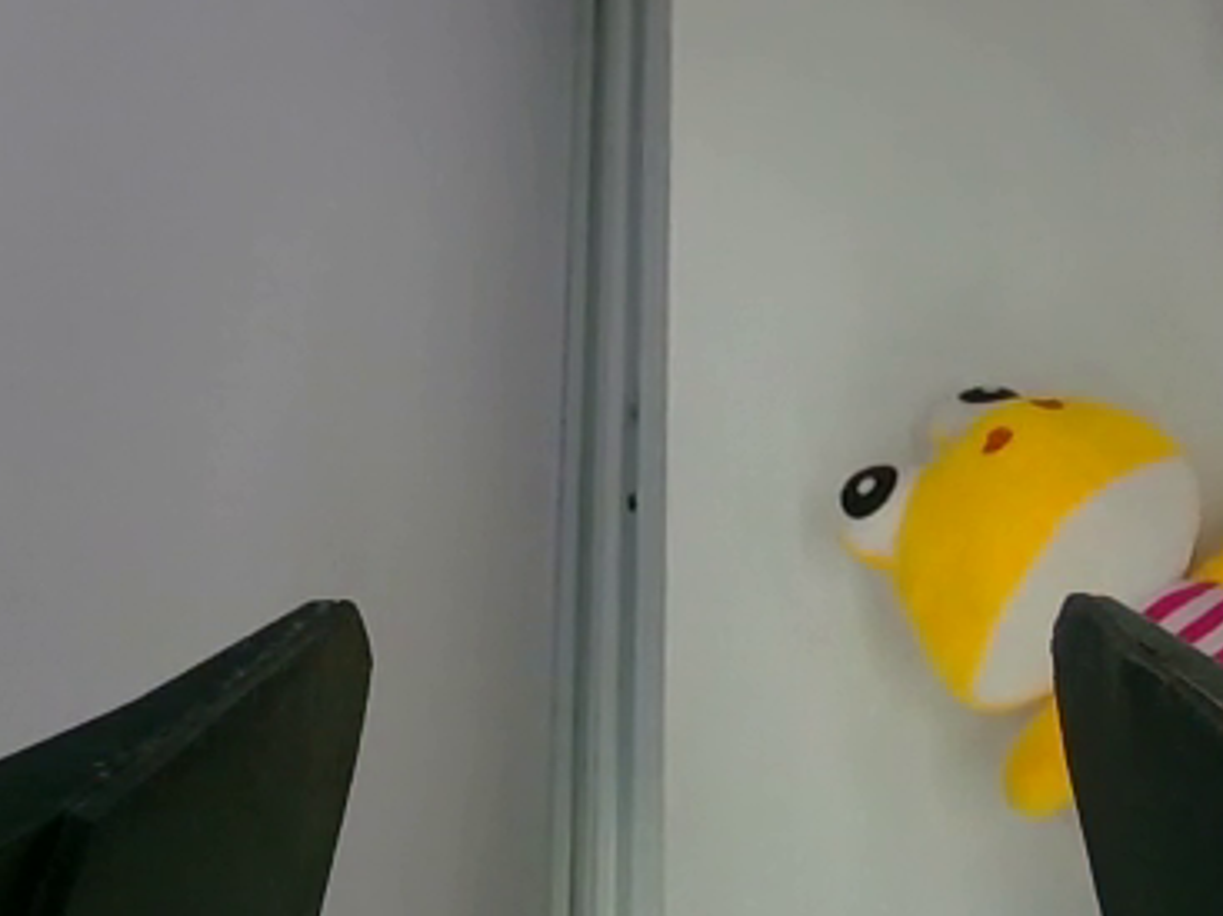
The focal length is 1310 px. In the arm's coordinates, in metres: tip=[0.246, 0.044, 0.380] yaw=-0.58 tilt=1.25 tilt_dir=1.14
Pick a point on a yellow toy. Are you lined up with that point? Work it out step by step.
Yellow toy: pixel (1048, 497)
Going straight down, the gripper lands at: (1137, 842)
Error right in the image ≈ -0.006 m
Error up in the image ≈ 0.102 m
Image right, in the arm's axes = (cos(yaw), sin(yaw)) = (cos(-0.58), sin(-0.58)) = (0.836, -0.548)
Image up, in the arm's axes = (-sin(yaw), cos(yaw)) = (0.548, 0.836)
Move = error right × image right + error up × image up = -0.006 × (0.836, -0.548) + 0.102 × (0.548, 0.836) = (0.051, 0.089) m
Goal = tip + move = (0.246, 0.044) + (0.051, 0.089) = (0.297, 0.133) m
Length of the move = √(0.051² + 0.089²) = 0.103 m
Lined up (within 0.02 m)? 0.103 ≥ 0.02, so no
